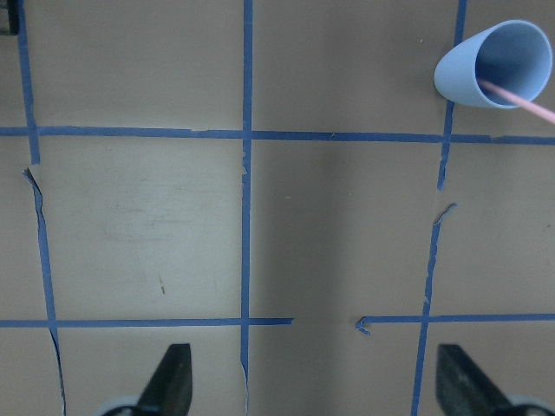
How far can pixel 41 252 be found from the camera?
1.580ft

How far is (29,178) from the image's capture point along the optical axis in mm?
461

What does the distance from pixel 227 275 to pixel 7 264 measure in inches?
10.37

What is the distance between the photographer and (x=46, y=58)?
0.43 m

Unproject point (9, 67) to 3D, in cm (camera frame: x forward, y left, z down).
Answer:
(43.3, 29.2, -15.5)

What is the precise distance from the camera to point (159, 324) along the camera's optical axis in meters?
0.51

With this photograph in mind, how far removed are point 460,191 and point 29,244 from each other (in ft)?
1.73

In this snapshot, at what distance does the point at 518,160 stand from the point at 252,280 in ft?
1.19

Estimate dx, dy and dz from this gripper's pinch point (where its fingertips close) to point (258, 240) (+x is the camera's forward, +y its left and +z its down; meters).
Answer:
(0.338, 0.038, -0.019)

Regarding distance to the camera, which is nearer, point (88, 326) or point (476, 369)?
point (476, 369)

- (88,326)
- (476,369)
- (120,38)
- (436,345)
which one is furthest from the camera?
(436,345)

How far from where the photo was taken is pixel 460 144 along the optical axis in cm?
48.9

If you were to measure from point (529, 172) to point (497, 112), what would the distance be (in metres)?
0.09

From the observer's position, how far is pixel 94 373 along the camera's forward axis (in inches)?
20.56

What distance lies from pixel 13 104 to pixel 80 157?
0.09 meters

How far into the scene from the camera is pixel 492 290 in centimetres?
53.6

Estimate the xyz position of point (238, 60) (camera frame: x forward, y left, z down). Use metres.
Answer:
(0.449, 0.047, -0.167)

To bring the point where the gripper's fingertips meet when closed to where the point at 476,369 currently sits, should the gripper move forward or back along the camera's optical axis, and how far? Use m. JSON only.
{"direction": "back", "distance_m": 0.036}

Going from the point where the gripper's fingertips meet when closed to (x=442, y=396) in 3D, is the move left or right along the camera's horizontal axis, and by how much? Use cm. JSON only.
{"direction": "right", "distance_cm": 4.4}

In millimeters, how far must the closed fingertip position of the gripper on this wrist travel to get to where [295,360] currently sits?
405

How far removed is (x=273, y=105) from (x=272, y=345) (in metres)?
0.31

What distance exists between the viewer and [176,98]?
0.45 metres

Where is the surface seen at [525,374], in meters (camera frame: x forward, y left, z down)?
(0.569, -0.350, 0.235)

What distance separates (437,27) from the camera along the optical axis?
0.46 metres

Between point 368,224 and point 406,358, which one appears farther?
point 406,358

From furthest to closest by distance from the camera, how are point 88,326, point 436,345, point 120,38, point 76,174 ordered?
point 436,345, point 88,326, point 76,174, point 120,38

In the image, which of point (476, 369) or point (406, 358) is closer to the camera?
point (476, 369)
